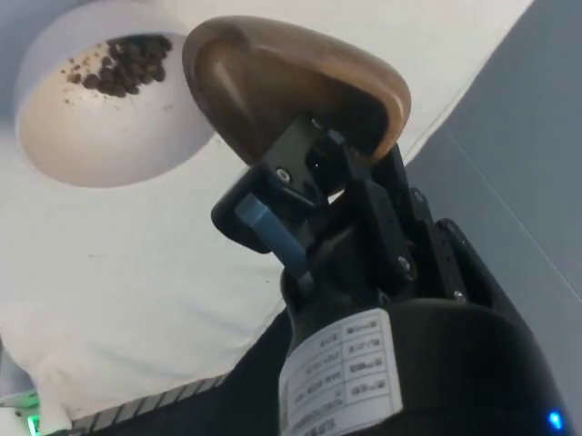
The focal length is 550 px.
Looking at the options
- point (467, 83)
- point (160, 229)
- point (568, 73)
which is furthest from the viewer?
point (568, 73)

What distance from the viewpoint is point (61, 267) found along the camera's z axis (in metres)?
0.498

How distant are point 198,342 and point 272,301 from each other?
128mm

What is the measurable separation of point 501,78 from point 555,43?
128 mm

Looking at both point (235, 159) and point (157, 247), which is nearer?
point (235, 159)

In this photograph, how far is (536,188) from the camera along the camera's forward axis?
3.779ft

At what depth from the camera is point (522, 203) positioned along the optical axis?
1182 millimetres

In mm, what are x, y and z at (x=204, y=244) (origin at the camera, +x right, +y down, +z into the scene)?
(-95, 18, 590)

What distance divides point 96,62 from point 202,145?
78 millimetres

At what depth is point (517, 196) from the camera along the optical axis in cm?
118.7

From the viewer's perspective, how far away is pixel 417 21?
0.447m

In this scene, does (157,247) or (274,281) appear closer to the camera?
(157,247)

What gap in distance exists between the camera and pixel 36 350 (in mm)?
597

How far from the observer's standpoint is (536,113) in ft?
3.673

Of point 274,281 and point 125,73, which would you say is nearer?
point 125,73

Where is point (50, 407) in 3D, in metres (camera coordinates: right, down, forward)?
(-0.299, 0.222, 0.690)

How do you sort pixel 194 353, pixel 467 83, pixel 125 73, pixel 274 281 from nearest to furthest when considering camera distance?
pixel 125 73, pixel 467 83, pixel 274 281, pixel 194 353

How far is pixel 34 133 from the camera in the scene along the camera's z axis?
0.309 m

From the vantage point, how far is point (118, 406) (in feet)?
2.952

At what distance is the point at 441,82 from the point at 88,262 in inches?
14.82

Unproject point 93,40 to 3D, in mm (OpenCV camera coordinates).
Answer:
(-92, -86, 256)

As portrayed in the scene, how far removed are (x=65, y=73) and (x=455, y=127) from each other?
1.089 m

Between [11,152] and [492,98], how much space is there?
105.4 centimetres
